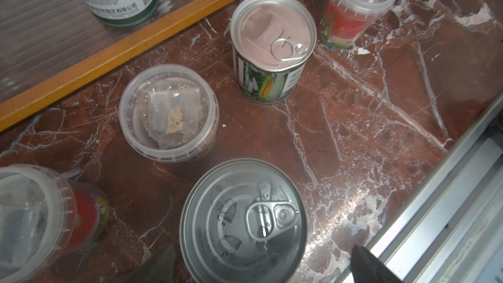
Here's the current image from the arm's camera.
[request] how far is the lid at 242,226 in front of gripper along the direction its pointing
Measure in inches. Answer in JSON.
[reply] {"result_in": 1.0}
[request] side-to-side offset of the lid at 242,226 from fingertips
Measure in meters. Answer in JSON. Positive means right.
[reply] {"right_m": -0.011}
